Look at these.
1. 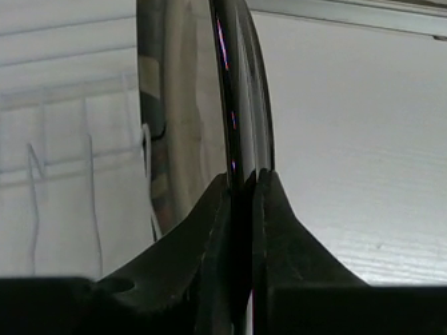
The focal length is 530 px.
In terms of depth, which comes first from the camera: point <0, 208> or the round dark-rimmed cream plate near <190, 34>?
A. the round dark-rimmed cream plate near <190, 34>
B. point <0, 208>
A.

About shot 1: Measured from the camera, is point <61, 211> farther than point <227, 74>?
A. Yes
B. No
A.

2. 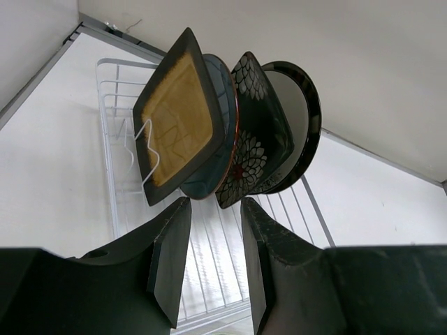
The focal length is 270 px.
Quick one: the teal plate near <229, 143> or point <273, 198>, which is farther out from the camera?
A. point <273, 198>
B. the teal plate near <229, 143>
A.

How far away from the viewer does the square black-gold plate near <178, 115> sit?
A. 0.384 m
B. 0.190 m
A.

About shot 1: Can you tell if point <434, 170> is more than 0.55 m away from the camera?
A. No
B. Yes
A.

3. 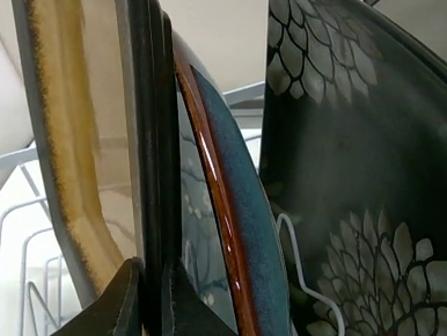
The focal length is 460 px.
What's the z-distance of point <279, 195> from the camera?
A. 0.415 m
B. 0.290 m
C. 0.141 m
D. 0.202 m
B.

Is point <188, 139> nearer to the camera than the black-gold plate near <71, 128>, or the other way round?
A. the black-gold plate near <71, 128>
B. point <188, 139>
B.

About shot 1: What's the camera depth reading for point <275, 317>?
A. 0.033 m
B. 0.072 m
A.

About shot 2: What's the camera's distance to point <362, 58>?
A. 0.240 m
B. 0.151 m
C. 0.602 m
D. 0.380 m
C.

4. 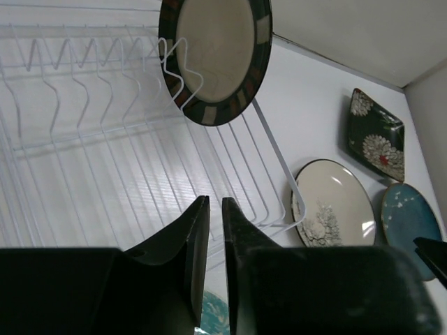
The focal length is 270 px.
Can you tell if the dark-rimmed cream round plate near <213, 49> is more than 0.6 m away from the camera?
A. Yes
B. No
B.

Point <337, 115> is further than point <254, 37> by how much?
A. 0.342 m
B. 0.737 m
A.

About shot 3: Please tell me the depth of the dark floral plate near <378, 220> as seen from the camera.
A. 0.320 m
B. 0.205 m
B.

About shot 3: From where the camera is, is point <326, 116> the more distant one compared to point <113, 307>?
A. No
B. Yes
B.

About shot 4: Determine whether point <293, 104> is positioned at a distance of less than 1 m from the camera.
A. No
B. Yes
B.

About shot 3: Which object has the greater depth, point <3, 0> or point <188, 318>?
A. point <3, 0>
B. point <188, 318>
A.

